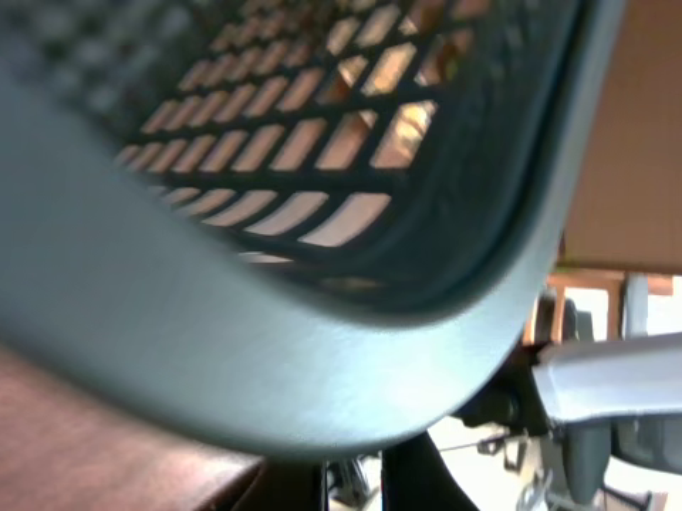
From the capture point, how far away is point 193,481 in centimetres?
34.9

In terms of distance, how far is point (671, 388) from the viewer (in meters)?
0.324

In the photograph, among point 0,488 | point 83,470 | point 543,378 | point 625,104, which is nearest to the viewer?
point 0,488

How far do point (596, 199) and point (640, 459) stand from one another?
88.43 inches

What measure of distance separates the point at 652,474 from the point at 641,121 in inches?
98.61

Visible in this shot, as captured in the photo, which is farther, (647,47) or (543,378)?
(647,47)

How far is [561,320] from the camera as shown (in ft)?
8.257

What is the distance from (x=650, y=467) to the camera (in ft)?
7.629

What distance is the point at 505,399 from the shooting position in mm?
402

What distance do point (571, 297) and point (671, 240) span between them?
2076 mm

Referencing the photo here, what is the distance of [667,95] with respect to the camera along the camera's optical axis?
0.705 m

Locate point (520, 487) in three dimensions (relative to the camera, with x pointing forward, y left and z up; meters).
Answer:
(2.929, -1.183, -1.529)

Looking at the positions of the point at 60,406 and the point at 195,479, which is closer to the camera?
the point at 60,406

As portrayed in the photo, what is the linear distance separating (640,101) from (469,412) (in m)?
0.637

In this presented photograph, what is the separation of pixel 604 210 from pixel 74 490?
2.897 ft

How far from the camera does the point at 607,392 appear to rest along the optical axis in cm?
35.6

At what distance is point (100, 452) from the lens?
0.996ft

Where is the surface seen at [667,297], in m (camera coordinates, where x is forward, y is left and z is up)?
(2.407, -1.808, -0.233)

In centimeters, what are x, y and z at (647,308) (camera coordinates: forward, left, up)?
(194.9, -136.8, -23.9)

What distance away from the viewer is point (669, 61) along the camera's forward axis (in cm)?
68.7

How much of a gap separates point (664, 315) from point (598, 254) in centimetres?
210.0

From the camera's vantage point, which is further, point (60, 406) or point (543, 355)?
point (543, 355)

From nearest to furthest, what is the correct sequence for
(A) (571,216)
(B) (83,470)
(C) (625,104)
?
(B) (83,470)
(C) (625,104)
(A) (571,216)
